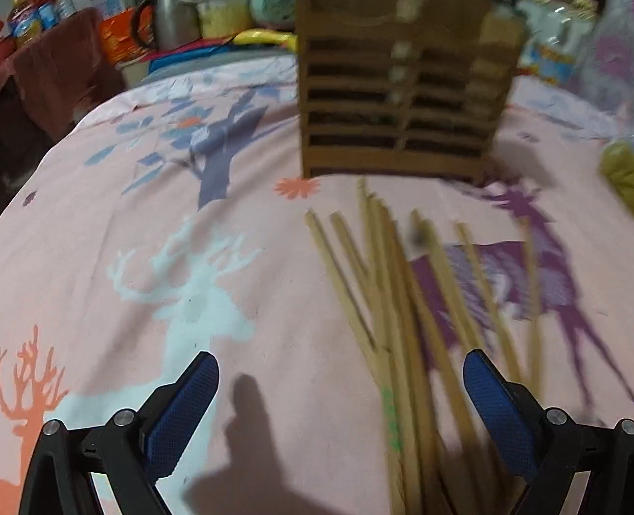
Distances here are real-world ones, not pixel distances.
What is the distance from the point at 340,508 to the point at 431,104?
22.9 centimetres

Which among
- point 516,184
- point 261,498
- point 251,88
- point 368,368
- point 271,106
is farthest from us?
point 251,88

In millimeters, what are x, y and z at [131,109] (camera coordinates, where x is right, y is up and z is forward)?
(-280, 221, 349)

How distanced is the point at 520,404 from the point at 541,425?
0.035 ft

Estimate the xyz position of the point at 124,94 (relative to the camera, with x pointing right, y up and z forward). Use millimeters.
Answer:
(-328, 274, 375)

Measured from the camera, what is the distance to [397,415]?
0.370 ft

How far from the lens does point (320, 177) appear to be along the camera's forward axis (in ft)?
0.701

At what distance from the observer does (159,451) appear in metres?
0.062

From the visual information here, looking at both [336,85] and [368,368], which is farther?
[336,85]

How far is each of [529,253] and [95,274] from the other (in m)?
0.291

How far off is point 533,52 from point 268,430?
0.788m

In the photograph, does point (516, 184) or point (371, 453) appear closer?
point (371, 453)

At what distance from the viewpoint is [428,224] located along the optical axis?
17.8cm

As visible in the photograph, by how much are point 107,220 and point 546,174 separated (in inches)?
15.48

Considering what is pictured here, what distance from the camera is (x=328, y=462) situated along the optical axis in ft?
0.335

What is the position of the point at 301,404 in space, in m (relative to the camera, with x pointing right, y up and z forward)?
(-0.007, -0.062, 0.118)

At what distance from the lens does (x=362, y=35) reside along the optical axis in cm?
13.9

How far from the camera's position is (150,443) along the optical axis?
5.9cm

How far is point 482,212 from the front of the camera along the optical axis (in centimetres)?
19.1

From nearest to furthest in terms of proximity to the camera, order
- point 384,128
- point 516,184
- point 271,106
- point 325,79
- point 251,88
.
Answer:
point 325,79
point 384,128
point 516,184
point 271,106
point 251,88

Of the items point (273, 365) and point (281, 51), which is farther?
point (281, 51)

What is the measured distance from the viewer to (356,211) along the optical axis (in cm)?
19.0

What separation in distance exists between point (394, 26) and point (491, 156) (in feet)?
0.537
